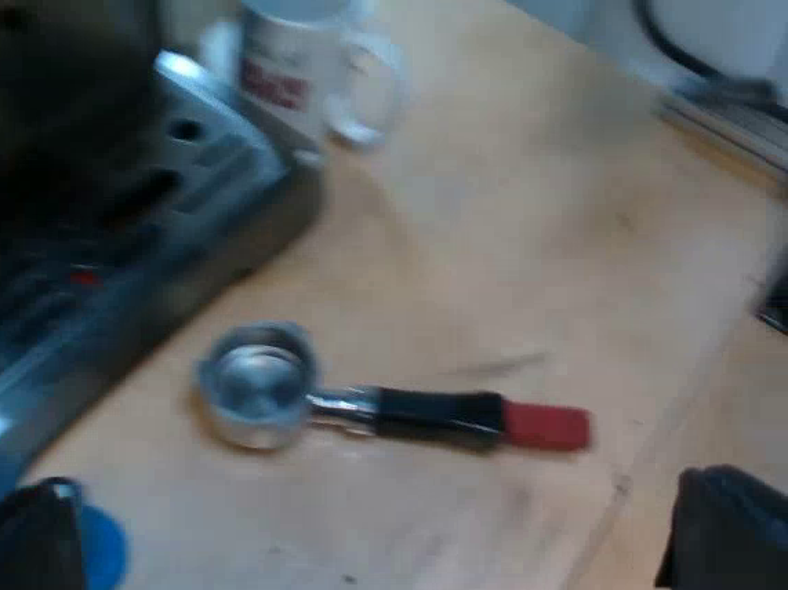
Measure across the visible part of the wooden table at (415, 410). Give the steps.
Actual size ≈ 24.3 cm
Edge pixels: (245, 282), (592, 543)
Size in pixels = √((592 − 245)² + (543 − 282)²) = 434 px
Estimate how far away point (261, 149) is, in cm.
48.0
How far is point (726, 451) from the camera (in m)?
0.478
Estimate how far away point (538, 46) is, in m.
0.673
